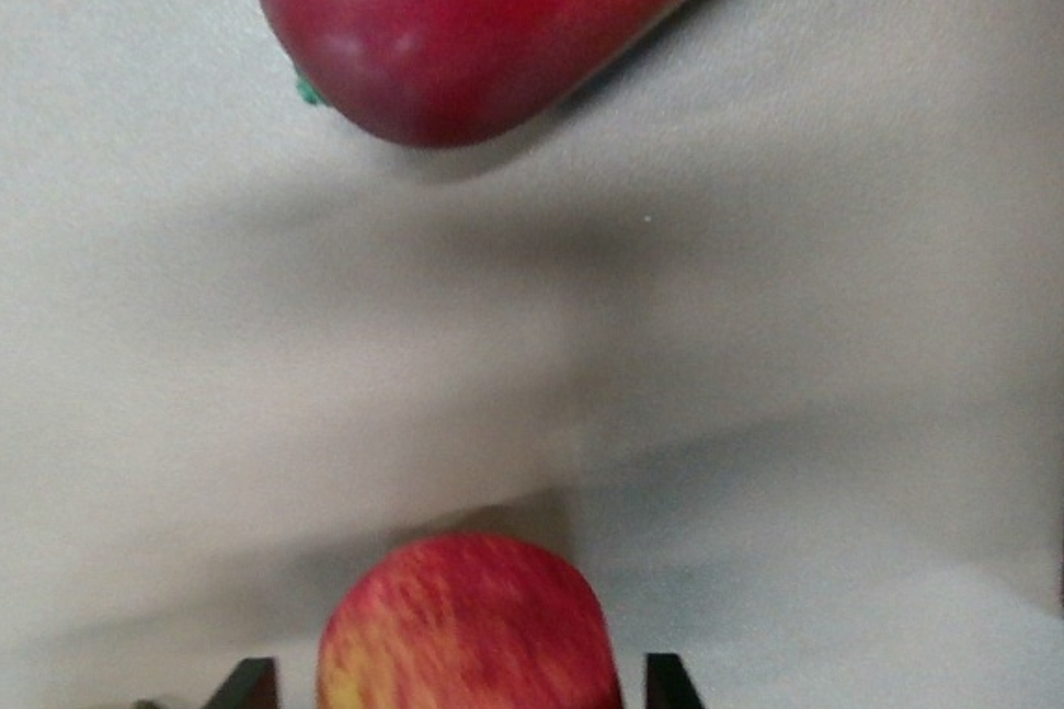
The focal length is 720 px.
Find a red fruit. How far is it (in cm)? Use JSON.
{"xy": [473, 708], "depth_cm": 12.5}
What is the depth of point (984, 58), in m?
0.137
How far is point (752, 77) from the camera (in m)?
0.138
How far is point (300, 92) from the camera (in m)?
0.131
